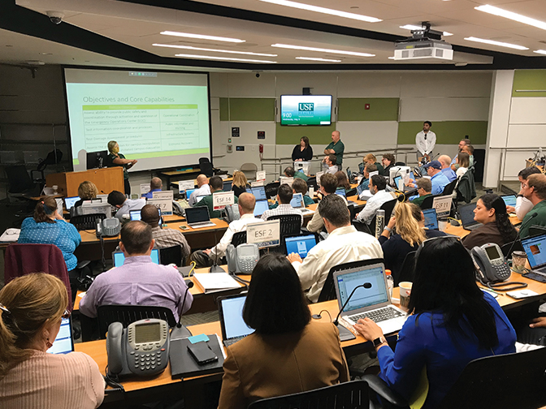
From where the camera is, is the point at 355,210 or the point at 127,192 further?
the point at 127,192

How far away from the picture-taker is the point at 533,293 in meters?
3.34

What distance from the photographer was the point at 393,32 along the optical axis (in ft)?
22.9

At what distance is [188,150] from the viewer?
1224cm

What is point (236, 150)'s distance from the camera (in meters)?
13.7

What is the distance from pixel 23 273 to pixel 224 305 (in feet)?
7.70

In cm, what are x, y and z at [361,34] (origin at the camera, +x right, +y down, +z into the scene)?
(157, -303, 785)

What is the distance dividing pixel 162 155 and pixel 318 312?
9.45 m

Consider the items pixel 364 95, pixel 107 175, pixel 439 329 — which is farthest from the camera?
pixel 364 95

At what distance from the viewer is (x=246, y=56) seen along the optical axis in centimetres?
952

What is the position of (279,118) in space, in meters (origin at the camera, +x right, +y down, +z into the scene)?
(0.19, -2.61, 13.44)

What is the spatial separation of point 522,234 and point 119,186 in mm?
7390

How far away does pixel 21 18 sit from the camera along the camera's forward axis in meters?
4.99

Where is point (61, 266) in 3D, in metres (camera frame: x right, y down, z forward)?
(-1.88, 0.55, 3.96)

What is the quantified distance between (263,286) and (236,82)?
12346mm

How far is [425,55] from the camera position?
614 cm

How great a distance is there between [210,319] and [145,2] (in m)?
3.63

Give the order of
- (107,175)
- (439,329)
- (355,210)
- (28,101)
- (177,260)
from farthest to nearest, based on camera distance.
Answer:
(28,101) > (107,175) > (355,210) > (177,260) > (439,329)

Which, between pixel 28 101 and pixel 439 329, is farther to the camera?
pixel 28 101

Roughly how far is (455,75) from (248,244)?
11.7 meters

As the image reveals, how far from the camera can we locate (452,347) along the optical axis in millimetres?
1910

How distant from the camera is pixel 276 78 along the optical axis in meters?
13.4

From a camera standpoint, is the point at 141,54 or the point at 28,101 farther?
the point at 28,101
